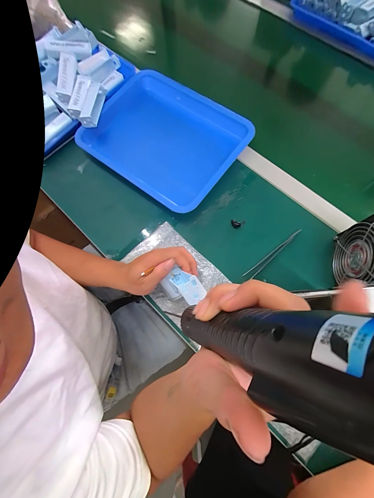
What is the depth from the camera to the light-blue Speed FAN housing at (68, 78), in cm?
49.9
